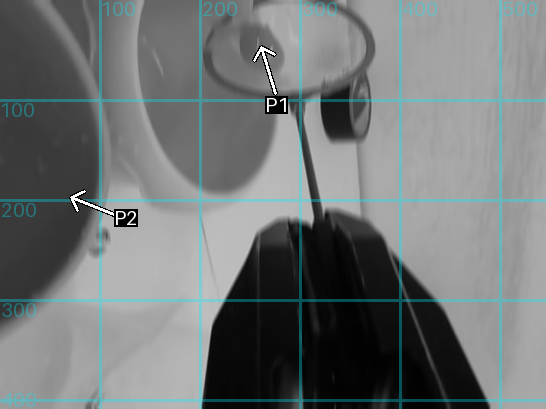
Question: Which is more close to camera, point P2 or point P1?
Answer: point P2

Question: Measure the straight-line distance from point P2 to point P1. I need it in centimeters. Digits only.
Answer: 9.7

